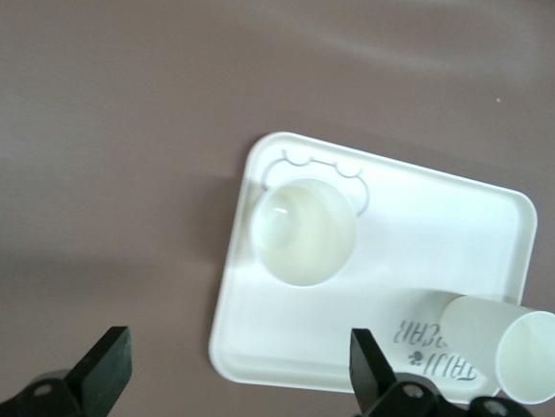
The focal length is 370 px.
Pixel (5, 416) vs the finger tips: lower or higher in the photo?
lower

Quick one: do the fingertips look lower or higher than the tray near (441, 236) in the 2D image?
lower

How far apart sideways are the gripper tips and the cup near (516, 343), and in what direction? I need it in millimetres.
235 mm to the right

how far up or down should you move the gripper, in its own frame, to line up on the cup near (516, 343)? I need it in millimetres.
73 mm down

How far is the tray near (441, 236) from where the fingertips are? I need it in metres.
0.276 m

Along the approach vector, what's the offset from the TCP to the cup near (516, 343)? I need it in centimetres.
16.0 cm

